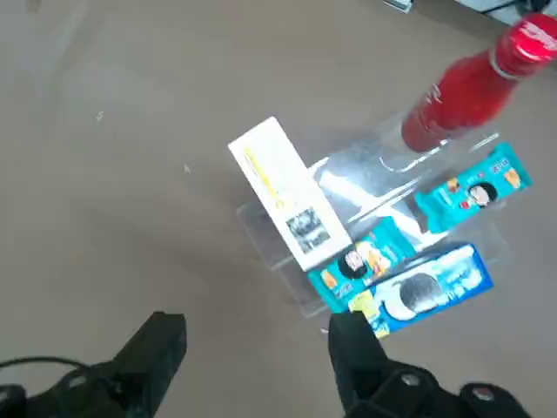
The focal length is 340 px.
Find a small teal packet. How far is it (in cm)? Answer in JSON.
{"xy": [496, 178], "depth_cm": 37.5}
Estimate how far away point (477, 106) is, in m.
0.231
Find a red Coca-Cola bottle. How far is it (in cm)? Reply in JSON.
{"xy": [473, 91], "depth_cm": 22.4}
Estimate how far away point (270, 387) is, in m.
0.523
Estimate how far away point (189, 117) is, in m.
0.537
